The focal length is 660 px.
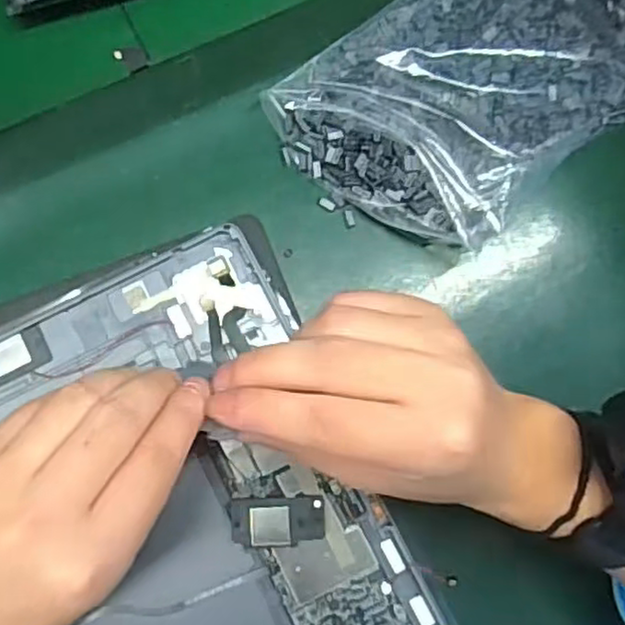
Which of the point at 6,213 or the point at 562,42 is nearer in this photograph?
the point at 6,213

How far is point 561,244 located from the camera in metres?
0.39

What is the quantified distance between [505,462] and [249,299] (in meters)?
0.13

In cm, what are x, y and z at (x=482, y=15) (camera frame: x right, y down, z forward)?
(9.8, -17.5, 39.6)

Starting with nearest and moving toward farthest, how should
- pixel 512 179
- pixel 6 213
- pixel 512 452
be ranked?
pixel 512 452
pixel 6 213
pixel 512 179

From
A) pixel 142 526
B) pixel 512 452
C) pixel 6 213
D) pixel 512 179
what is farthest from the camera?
pixel 512 179

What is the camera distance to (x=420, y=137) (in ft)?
1.23

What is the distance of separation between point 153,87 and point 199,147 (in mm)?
49

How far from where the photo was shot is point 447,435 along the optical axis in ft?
0.74

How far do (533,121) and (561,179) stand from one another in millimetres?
38

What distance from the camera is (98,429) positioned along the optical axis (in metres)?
0.21

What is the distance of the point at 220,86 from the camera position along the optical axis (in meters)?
0.38

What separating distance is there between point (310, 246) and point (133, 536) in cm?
20.7

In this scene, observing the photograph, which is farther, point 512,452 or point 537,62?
point 537,62

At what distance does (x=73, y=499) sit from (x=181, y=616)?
0.397 ft

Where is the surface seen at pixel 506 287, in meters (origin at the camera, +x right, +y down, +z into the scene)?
(0.105, -0.015, 0.382)

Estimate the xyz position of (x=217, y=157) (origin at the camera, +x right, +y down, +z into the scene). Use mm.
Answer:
(-55, -90, 374)

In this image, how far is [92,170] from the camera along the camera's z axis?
0.36 metres

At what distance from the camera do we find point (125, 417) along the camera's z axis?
0.718 feet

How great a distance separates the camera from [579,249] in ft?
1.29

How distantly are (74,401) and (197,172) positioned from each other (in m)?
0.19

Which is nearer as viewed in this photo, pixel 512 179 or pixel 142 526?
pixel 142 526

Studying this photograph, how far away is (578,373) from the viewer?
15.40 inches
